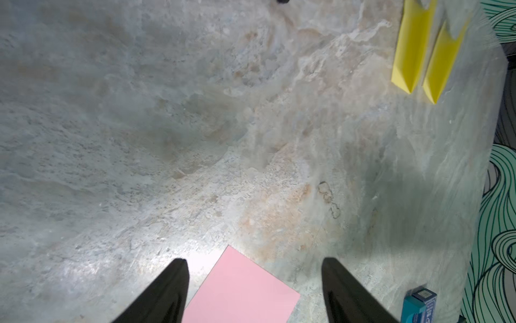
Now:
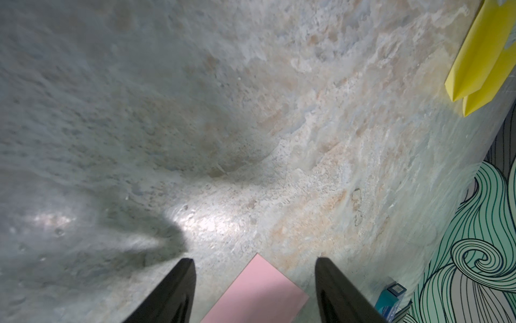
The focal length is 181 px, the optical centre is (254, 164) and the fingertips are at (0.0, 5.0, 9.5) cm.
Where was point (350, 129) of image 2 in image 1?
[295, 131]
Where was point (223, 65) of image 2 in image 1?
[171, 103]
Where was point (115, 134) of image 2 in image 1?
[104, 155]
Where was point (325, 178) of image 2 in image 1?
[282, 174]
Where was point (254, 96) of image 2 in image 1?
[198, 118]
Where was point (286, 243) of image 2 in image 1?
[257, 235]
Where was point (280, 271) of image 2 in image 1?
[257, 262]
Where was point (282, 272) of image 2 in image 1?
[259, 264]
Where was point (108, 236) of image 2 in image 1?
[103, 224]
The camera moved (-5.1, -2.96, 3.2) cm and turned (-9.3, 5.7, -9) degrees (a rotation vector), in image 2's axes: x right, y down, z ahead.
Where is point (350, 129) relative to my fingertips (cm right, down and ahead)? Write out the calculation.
Match in image 1: (295, 131)
Lens distortion: small
Corrected for the turn = (295, 131) rotated by (9.3, -5.7, 9) degrees = (285, 106)
Disparity in x = 285 - 350 = -65 px
Pixels from centre = 285 - 254 = 31 px
Depth = (focal length * move right - pixels from centre * move ahead) / disparity = (181 * (-5.1) - 31 * 3.2) / (-65) = (-923.1 - 99.2) / (-65) = -1022.3 / (-65) = 15.7 cm
Right of the camera ~ 8.3 cm
Down from the camera ~ -2.8 cm
From the fingertips = (right, down, depth) - fingertips = (8.3, -2.8, 15.7) - (0.0, 5.0, 9.5) = (8.3, -7.8, 6.2) cm
If I closed now, would that point be between the fingertips? no
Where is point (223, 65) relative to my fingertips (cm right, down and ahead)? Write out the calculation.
Match in image 1: (171, 103)
Lens distortion: small
Corrected for the turn = (171, 103) rotated by (9.3, -5.7, 9) degrees = (155, 48)
Disparity in x = 155 - 223 = -68 px
Pixels from centre = 155 - 254 = -99 px
Depth = (focal length * move right - pixels from centre * move ahead) / disparity = (181 * (-5.1) - (-99) * 3.2) / (-68) = (-923.1 - (-316.8)) / (-68) = -606.3 / (-68) = 8.9 cm
Right of the camera ~ -1.5 cm
Down from the camera ~ -4.6 cm
From the fingertips = (right, down, depth) - fingertips = (-1.5, -4.6, 8.9) - (0.0, 5.0, 9.5) = (-1.5, -9.6, -0.6) cm
If I closed now, would that point be between the fingertips? no
